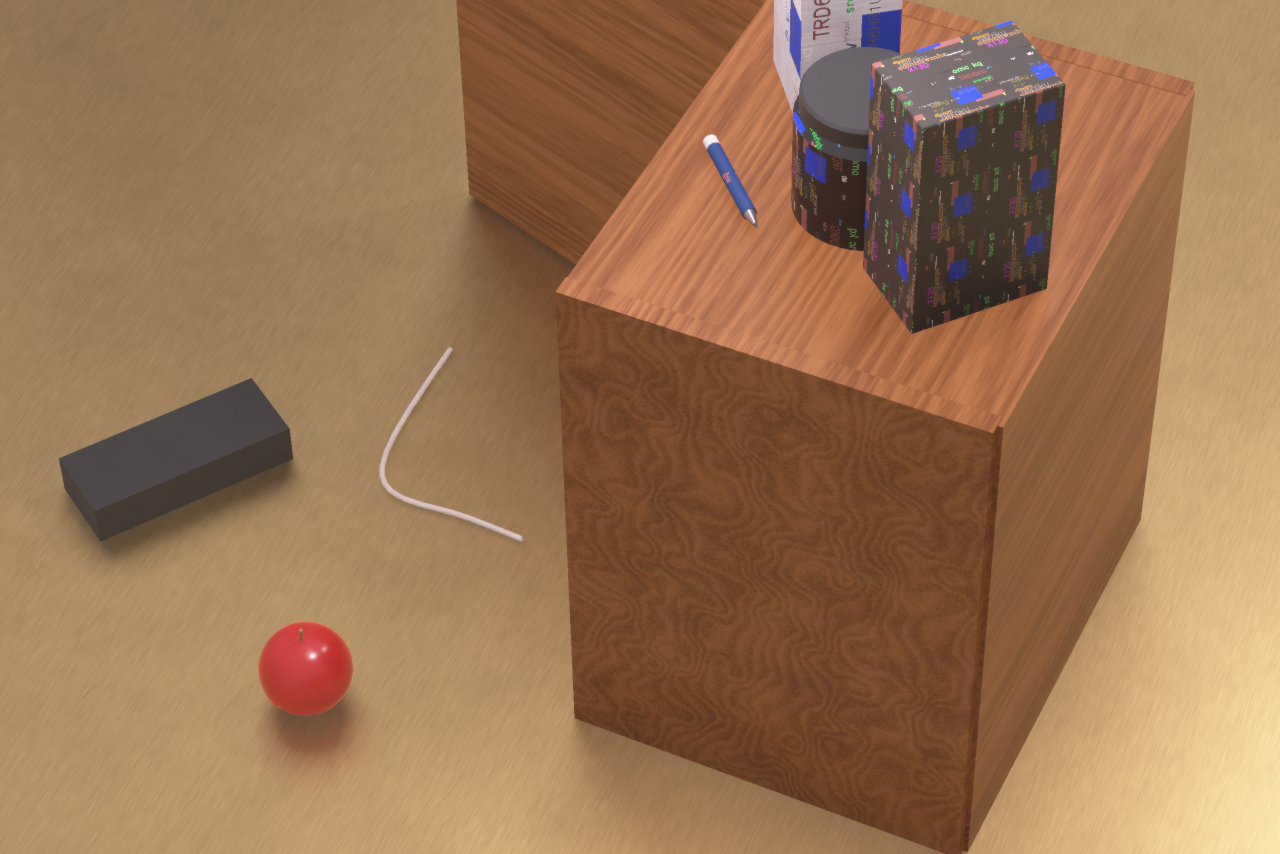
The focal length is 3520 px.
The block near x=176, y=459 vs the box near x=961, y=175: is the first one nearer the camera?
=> No.
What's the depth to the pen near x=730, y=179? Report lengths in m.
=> 2.19 metres.
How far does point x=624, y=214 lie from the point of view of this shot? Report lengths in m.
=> 2.19 metres.
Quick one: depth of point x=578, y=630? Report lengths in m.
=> 2.36 metres.
